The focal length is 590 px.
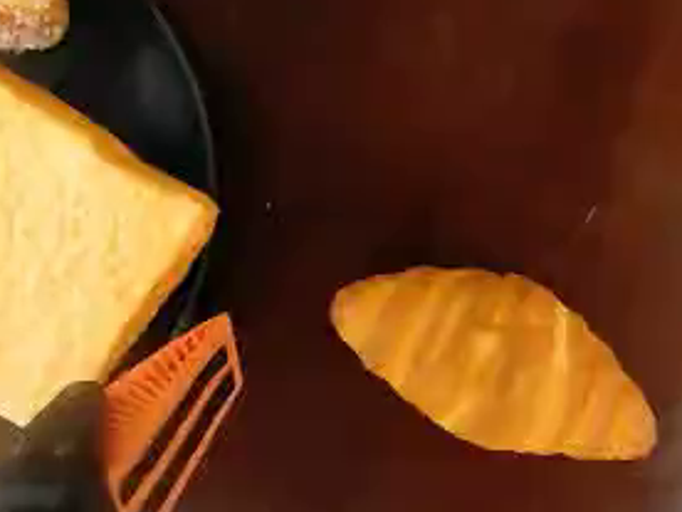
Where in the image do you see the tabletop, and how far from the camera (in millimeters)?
(470,35), 248 millimeters

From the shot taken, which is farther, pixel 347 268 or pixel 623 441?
pixel 347 268

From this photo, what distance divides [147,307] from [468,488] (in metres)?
0.154

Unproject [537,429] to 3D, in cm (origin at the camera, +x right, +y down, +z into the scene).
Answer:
(7.3, 6.5, 21.9)

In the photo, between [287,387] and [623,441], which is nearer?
[623,441]

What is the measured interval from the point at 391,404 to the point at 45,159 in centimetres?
16.4

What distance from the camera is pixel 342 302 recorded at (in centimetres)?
24.5

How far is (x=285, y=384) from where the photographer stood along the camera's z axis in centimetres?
27.2

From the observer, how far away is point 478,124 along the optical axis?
25.1 centimetres

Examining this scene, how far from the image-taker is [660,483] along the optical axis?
25.3 cm

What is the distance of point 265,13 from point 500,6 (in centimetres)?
10.1

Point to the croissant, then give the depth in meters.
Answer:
(500, 359), 0.215 meters

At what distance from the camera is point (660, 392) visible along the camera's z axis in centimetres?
25.0

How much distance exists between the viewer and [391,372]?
23.6 centimetres

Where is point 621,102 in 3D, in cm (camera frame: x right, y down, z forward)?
(12.3, -6.8, 24.1)

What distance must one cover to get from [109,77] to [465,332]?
176 millimetres

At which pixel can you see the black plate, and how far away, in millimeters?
(169, 45), 249 millimeters

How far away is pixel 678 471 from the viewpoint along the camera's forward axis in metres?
0.252

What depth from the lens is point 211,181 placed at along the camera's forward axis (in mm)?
247
